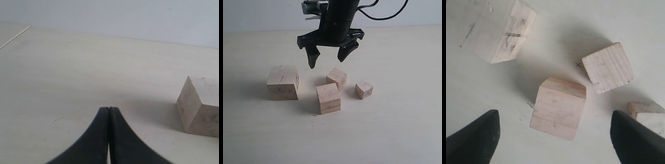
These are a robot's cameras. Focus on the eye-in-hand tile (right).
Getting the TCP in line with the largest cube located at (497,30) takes 0.06 m to the left and 0.05 m up.
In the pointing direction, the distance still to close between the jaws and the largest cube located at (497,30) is 0.10 m.
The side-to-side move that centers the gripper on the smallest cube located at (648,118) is 0.12 m to the right.
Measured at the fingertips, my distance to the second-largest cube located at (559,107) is 0.09 m.
